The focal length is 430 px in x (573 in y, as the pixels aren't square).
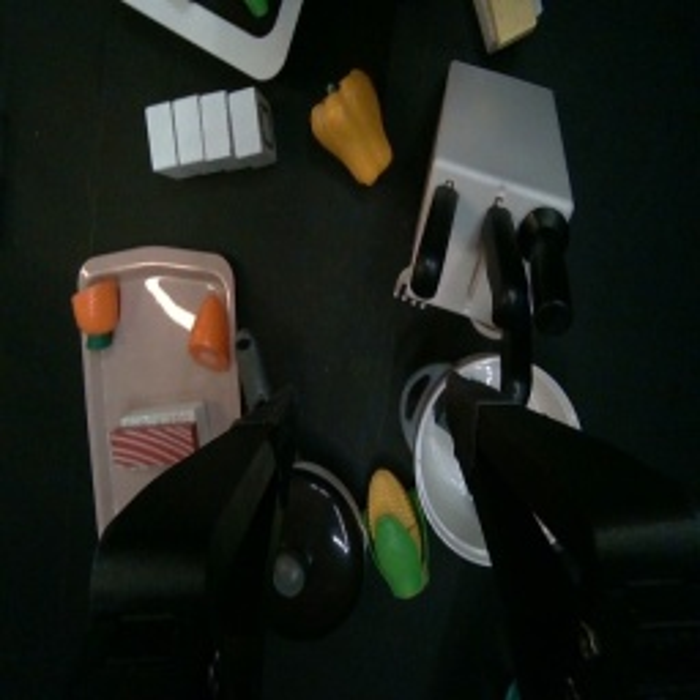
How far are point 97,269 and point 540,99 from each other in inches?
13.96

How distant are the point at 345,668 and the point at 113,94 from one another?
429mm

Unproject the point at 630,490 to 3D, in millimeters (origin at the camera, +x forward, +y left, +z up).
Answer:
(76, -50, -19)

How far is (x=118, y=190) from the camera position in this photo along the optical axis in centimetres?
36.5

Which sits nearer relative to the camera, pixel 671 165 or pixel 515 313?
pixel 515 313

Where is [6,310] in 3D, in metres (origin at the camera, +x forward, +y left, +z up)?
(0.394, 0.318, 0.028)

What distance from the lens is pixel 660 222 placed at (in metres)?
0.318

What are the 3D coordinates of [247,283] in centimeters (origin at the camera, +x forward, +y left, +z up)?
(35.9, 8.6, 4.3)

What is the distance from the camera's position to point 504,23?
28.6cm

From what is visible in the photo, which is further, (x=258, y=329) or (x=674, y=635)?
(x=258, y=329)

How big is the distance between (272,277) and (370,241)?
0.276 ft

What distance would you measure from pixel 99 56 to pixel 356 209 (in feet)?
0.782

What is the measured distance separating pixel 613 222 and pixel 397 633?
311 mm

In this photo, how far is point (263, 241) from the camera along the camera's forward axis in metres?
0.352

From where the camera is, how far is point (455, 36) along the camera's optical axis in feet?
1.037

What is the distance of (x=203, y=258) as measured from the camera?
352 mm

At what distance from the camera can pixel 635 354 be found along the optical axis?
33.3 cm

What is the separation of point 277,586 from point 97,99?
1.104 ft

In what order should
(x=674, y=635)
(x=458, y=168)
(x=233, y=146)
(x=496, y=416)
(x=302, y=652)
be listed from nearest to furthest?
(x=674, y=635)
(x=496, y=416)
(x=458, y=168)
(x=233, y=146)
(x=302, y=652)

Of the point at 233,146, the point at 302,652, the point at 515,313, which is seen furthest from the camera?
the point at 302,652

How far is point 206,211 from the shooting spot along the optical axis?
0.356 metres

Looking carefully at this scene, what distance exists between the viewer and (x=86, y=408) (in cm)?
39.3

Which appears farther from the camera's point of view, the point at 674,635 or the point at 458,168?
the point at 458,168
